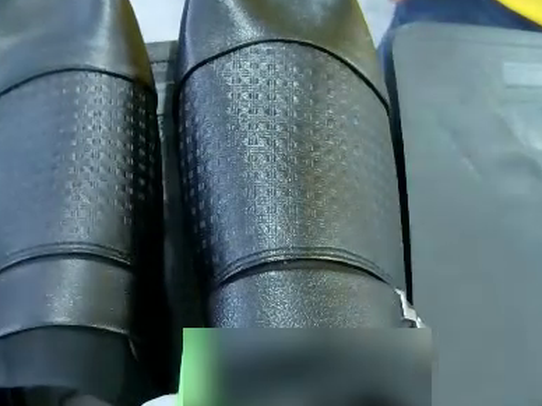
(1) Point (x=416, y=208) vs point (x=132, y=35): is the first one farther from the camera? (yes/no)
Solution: Yes
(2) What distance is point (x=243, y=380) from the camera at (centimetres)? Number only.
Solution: 10.6
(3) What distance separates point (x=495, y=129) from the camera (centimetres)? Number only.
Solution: 26.5
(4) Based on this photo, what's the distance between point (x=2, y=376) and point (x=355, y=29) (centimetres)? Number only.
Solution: 16.5
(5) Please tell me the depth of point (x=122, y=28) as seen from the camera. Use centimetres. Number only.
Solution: 18.7
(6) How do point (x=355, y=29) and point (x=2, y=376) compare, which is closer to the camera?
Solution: point (x=2, y=376)
